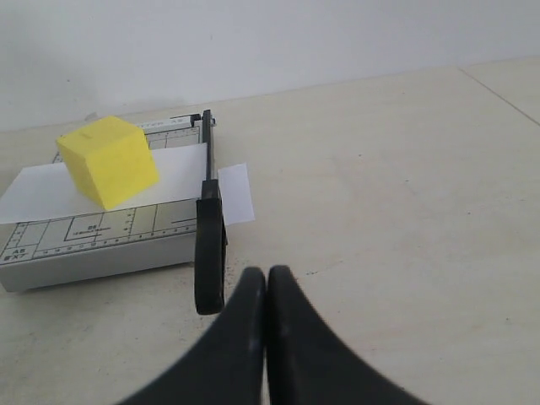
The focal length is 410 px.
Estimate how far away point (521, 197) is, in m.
0.398
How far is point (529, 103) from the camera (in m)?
0.544
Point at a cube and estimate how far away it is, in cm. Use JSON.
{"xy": [107, 158], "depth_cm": 37.3}
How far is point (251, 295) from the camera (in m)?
0.097
